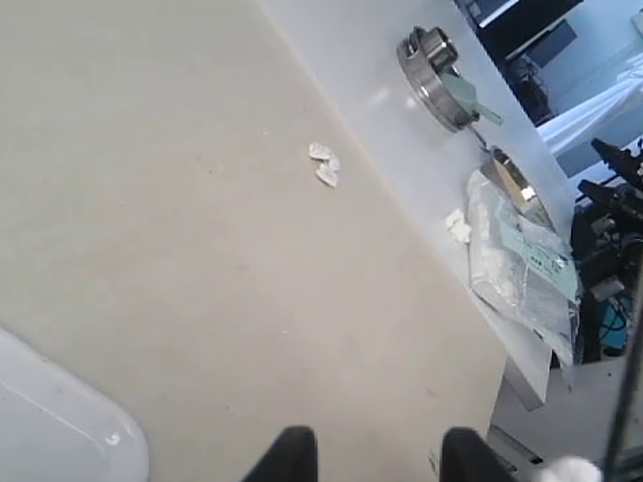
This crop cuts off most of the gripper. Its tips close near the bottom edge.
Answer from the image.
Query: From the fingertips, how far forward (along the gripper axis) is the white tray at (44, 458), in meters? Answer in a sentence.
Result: The forward distance from the fingertips along the tool axis to the white tray at (44, 458) is 0.171 meters.
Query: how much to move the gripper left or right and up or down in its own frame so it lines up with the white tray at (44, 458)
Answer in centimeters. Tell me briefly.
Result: Move 15.9 centimeters to the left and 11.3 centimeters down.
